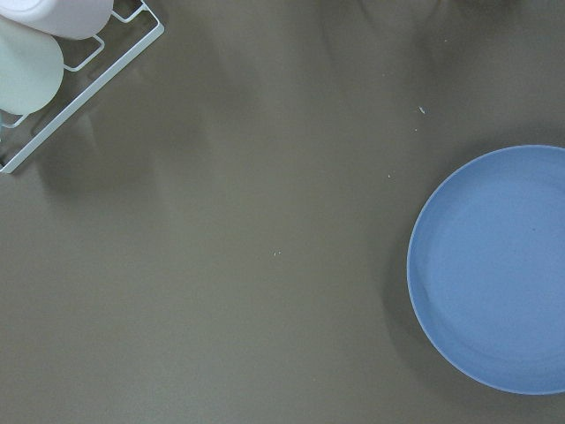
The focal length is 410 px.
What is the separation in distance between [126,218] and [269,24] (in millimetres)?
246

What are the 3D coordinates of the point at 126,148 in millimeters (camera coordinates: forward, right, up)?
(424, -161, 68)

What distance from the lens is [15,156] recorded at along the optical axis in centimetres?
42.5

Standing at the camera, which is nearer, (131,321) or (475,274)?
(475,274)

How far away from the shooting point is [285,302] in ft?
1.35

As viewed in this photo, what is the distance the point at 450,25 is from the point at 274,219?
25.8 centimetres

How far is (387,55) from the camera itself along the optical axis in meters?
0.41

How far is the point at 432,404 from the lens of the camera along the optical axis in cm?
40.0

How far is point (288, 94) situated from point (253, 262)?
173 mm

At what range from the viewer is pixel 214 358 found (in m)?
0.42

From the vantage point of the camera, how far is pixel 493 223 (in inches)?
15.50

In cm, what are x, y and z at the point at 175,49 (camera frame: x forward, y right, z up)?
(42.1, -11.1, 16.9)

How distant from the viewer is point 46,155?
1.412 feet

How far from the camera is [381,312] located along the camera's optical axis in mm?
404

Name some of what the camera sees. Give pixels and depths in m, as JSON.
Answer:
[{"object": "blue-grey plate", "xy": [494, 268], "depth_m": 0.393}]

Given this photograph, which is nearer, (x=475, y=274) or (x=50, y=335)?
(x=475, y=274)

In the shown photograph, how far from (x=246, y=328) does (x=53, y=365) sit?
20.8 centimetres
